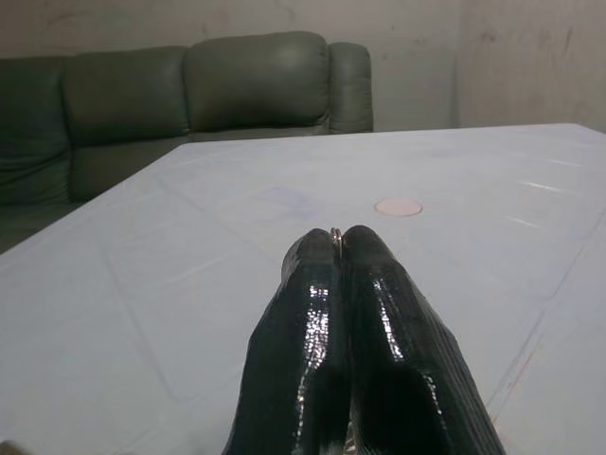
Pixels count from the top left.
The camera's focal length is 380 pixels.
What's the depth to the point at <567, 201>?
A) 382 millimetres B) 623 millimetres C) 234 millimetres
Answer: A
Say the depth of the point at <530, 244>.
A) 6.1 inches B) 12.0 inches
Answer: B
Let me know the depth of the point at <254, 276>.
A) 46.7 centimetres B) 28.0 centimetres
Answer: B
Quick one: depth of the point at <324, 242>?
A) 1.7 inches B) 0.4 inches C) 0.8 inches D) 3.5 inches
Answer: D
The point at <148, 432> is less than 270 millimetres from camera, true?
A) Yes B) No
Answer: A
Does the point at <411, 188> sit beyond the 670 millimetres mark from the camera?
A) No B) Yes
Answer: A
